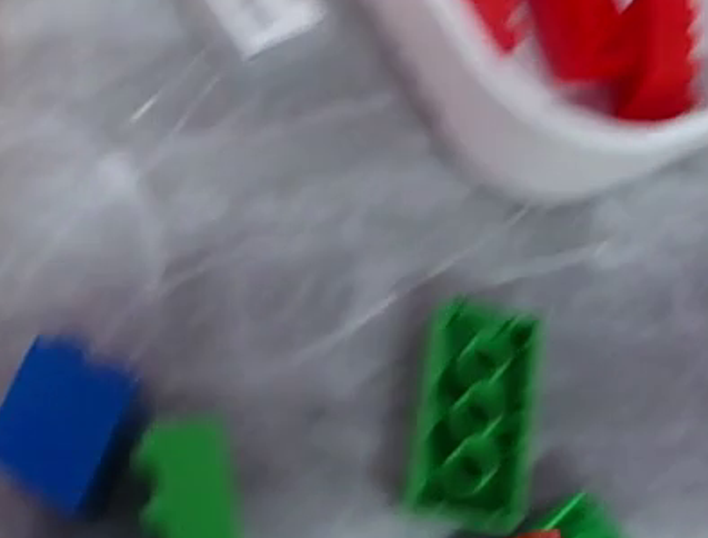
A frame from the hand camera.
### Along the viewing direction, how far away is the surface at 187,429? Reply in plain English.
About 7.4 in.

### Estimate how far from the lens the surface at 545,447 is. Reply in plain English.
It's about 9.1 in away.

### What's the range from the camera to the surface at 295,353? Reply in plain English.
I'd say 9.1 in.

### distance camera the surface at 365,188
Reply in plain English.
Approximately 10.1 in.

